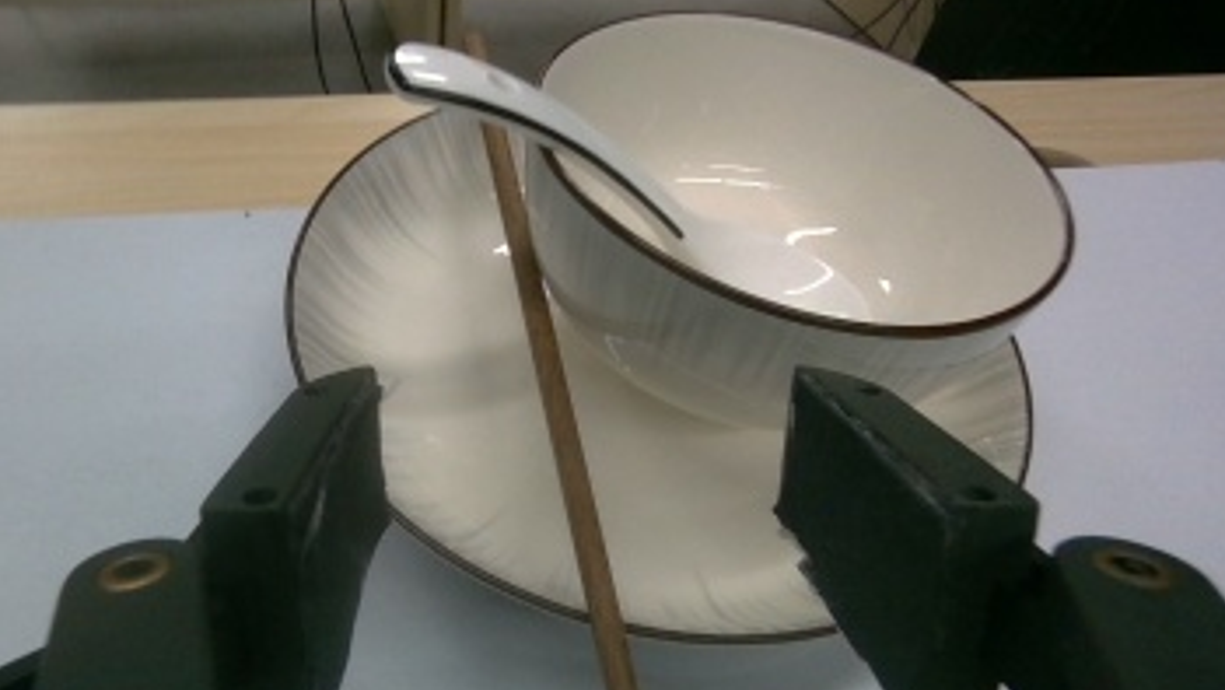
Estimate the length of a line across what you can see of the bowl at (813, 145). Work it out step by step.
Real span ≈ 10.9 cm
Edge pixels: (533, 218), (1069, 218)
Span in the image = 1069 - 533 = 536 px
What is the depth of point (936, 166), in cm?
18.1
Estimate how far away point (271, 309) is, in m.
0.213
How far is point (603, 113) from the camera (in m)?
0.184
